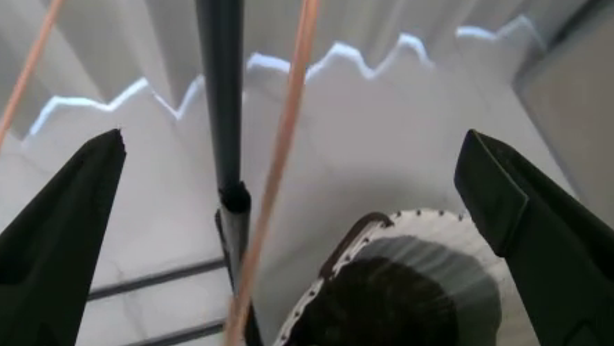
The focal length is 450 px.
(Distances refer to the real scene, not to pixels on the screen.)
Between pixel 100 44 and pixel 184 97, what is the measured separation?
0.287 meters

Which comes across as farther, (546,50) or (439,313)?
(546,50)

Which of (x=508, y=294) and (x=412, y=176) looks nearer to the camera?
(x=508, y=294)

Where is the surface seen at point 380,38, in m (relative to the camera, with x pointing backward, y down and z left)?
(-1.253, -0.376, -0.199)

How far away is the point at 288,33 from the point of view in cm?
114.1

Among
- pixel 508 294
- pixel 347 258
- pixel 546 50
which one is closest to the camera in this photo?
pixel 347 258

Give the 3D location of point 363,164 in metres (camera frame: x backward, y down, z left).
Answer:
(-1.245, -0.027, -0.146)

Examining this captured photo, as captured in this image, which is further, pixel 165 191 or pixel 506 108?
pixel 506 108

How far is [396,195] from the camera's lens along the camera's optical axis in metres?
1.230

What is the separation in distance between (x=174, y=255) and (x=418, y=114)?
0.783 metres

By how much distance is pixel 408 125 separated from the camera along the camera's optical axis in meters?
1.308

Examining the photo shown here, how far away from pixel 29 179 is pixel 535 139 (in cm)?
140.3

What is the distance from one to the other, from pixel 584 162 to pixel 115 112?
1.273m

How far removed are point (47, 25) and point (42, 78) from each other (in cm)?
24.8

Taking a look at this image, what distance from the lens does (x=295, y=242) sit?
1137mm

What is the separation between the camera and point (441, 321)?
0.989m

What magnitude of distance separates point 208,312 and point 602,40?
1148mm

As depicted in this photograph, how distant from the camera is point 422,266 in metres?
0.954

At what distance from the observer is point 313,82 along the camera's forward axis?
4.254 ft

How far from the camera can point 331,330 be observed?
3.370ft

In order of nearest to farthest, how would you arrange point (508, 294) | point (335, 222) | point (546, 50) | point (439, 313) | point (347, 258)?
1. point (347, 258)
2. point (508, 294)
3. point (439, 313)
4. point (335, 222)
5. point (546, 50)

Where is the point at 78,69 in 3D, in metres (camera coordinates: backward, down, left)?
(-0.995, -0.245, 0.545)

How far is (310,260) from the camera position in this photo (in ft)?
3.705
